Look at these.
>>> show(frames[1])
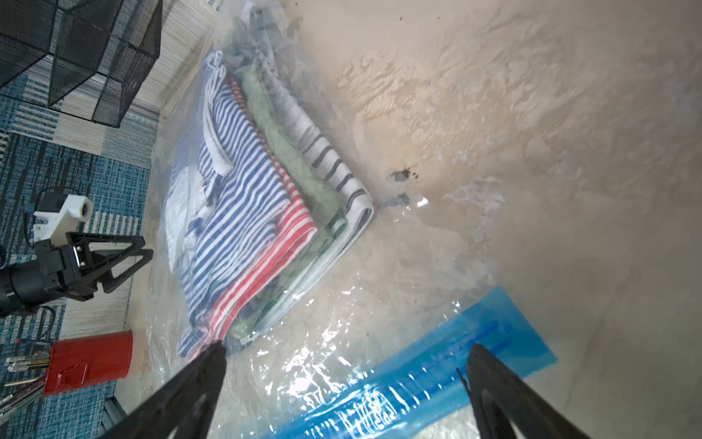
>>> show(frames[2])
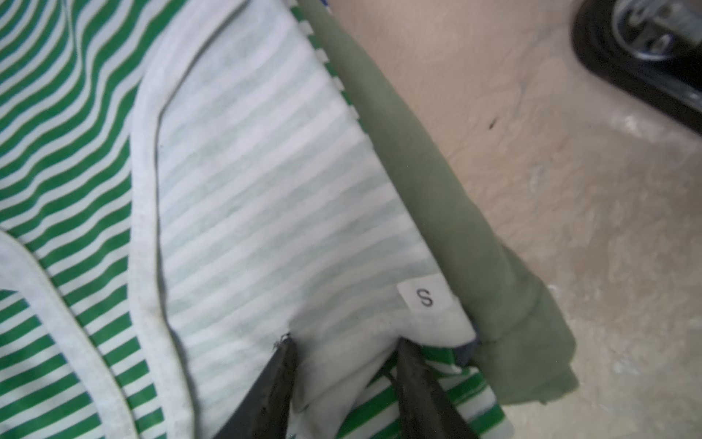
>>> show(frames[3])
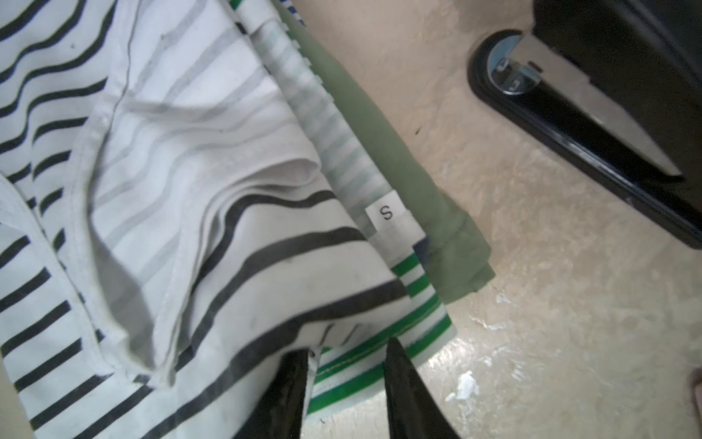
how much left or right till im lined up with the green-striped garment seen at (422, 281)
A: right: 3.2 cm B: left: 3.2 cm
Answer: A
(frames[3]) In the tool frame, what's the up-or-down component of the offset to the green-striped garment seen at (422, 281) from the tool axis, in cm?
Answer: up: 1.7 cm
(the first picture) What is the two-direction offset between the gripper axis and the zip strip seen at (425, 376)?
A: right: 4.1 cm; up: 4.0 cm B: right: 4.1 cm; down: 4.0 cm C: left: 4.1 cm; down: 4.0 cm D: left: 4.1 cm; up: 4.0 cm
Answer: B
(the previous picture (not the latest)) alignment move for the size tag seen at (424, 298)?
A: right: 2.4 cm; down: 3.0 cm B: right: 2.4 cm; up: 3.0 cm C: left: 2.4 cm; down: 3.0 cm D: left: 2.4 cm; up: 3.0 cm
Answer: B
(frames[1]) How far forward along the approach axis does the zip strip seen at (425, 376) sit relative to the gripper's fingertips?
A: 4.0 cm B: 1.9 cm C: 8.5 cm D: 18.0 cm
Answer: B
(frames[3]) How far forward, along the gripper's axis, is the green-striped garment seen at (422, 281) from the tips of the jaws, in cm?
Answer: 2.2 cm
